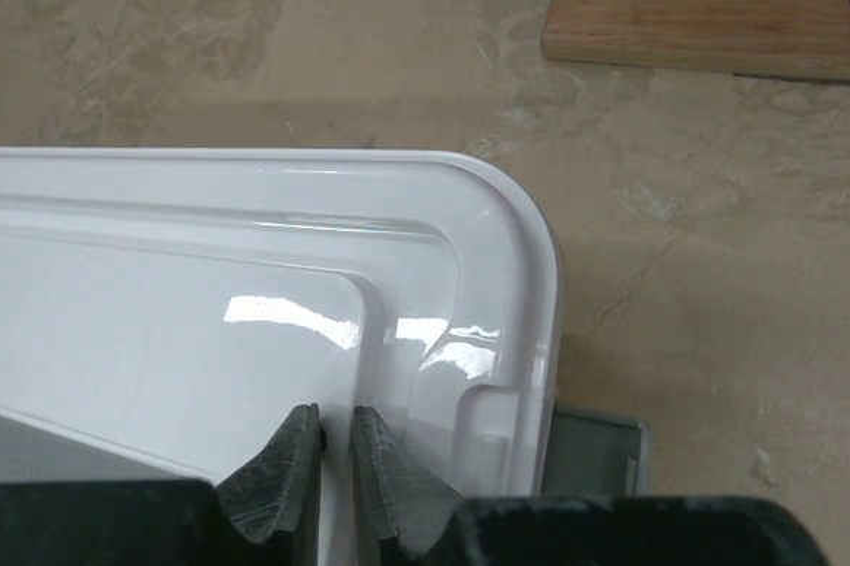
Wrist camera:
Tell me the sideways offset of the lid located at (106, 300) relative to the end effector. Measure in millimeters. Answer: Left 70 millimeters
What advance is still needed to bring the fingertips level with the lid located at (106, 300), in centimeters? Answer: ~5.0 centimeters
